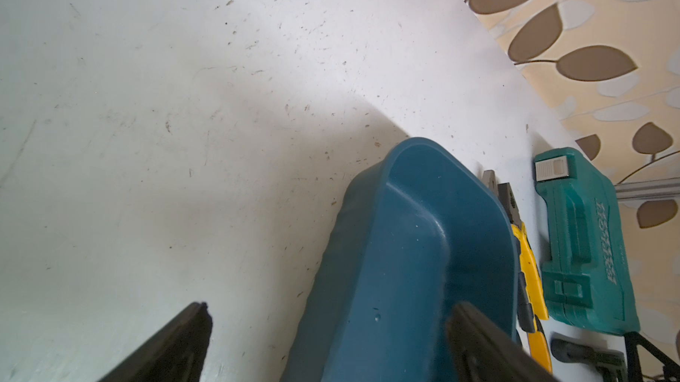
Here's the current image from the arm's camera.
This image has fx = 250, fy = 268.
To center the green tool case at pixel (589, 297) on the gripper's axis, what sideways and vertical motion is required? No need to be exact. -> 33 centimeters to the right / 19 centimeters down
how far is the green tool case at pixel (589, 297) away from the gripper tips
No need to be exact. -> 41 centimeters
